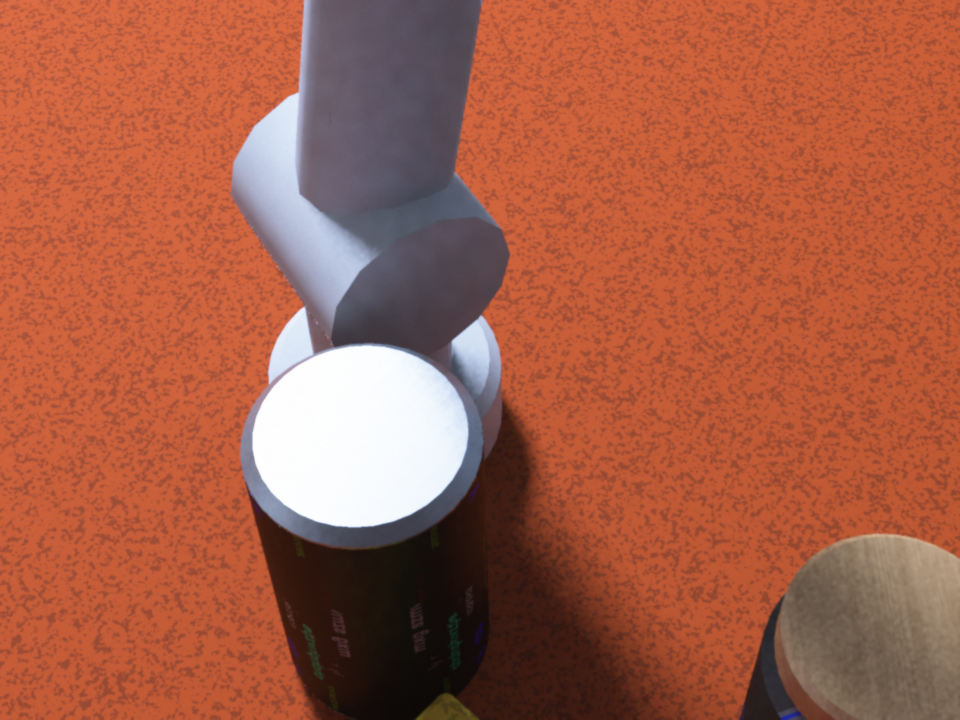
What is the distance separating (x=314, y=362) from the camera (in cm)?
44.4

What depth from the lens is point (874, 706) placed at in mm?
373

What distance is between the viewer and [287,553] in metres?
0.43

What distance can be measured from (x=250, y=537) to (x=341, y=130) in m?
0.17

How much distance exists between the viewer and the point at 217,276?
24.42 inches

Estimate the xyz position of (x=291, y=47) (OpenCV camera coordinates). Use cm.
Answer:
(-8.2, -13.6, 69.5)

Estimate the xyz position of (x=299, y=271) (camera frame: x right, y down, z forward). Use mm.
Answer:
(-53, -26, 472)

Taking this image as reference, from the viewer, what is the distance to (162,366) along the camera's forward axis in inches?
23.44

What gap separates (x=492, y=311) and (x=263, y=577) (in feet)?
0.45

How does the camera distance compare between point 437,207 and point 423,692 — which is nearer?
point 437,207

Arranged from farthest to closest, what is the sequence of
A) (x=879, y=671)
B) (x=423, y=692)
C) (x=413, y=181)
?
(x=423, y=692)
(x=413, y=181)
(x=879, y=671)

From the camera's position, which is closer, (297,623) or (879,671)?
(879,671)

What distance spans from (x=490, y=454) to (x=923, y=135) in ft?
0.77

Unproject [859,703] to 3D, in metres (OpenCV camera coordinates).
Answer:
(0.089, 0.080, 0.374)

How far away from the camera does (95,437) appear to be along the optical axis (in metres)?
0.58

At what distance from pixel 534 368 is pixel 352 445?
0.17 m

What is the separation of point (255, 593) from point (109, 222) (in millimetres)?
181

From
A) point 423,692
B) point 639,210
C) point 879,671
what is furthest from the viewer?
point 639,210

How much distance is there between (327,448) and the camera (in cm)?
42.8

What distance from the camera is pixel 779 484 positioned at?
56.0 cm

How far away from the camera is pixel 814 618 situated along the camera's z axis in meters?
0.39

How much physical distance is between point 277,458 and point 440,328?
0.09 metres
